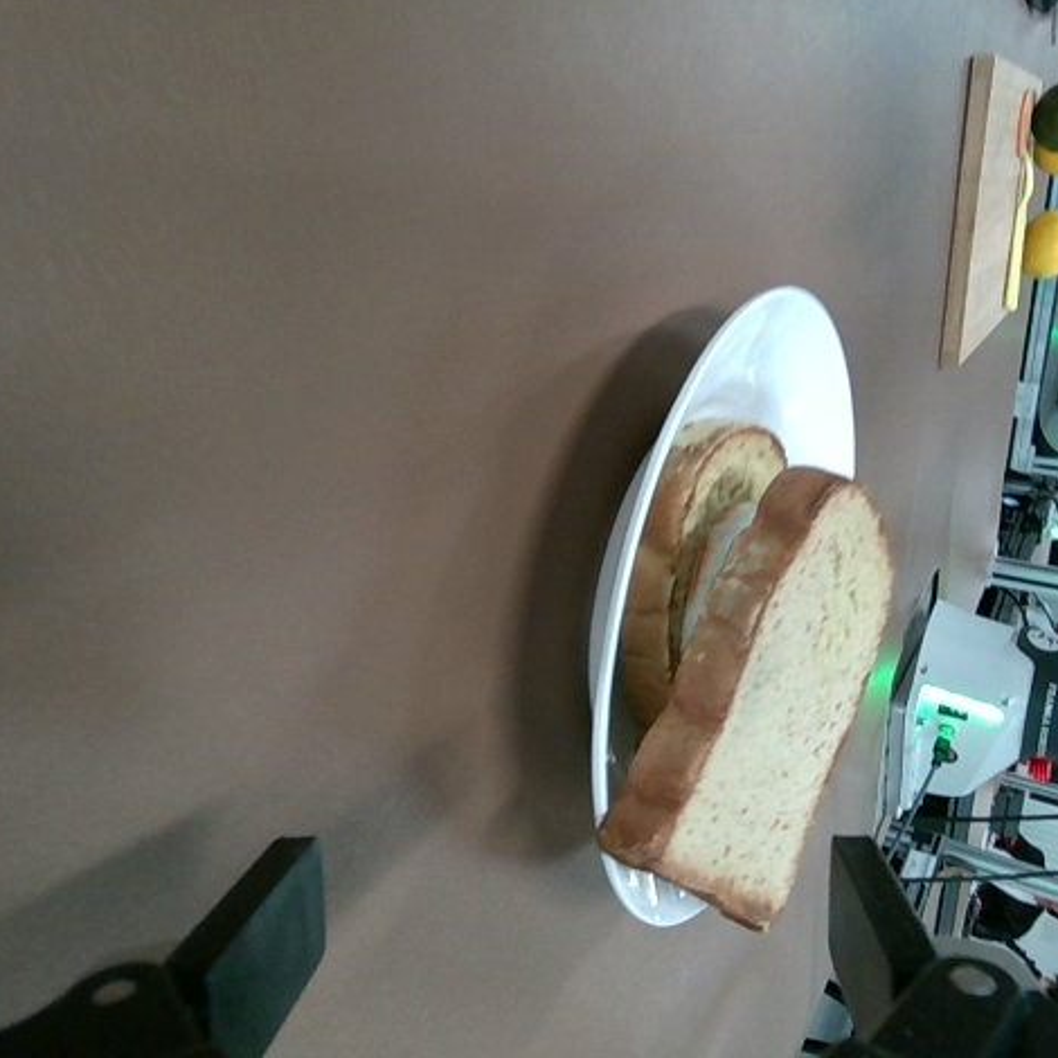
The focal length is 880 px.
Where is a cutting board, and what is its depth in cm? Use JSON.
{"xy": [989, 181], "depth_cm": 72.8}
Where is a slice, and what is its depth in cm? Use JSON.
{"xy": [712, 816], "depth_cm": 24.8}
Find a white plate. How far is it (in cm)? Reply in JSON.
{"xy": [773, 370], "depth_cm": 31.4}
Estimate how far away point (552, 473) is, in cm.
24.0
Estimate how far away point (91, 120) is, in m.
0.120
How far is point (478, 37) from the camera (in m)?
0.184
